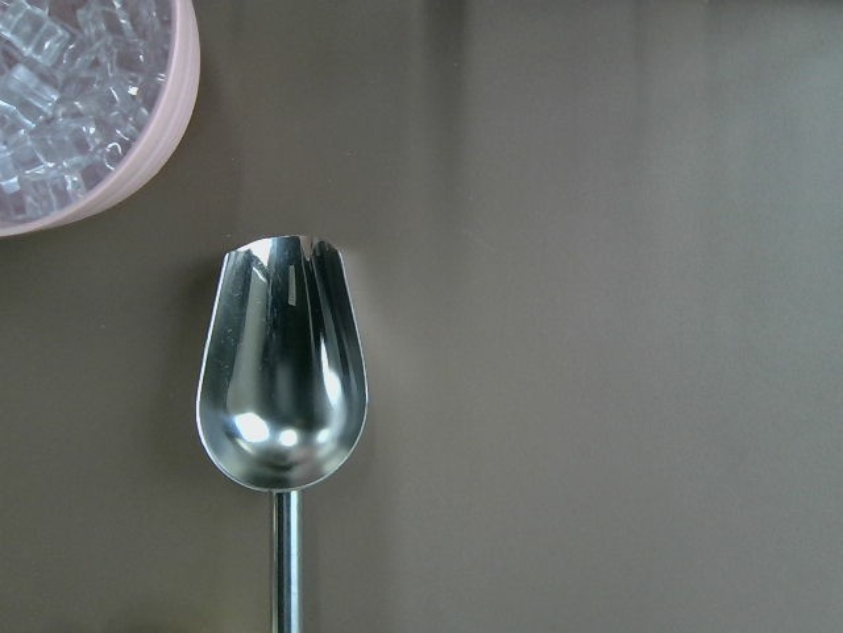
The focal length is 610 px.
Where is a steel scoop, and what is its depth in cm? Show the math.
Position in the image: (282, 381)
Endpoints: (197, 419), (354, 445)
Size in the image = √((354 - 197)² + (445 - 419)²) = 159 px
True size ≈ 9.2 cm
Depth = focal length · true size / size in the image = 610 · 9.2 / 159 = 35.3 cm
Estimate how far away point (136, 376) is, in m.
0.389
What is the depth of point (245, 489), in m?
0.389
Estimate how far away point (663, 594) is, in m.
0.382
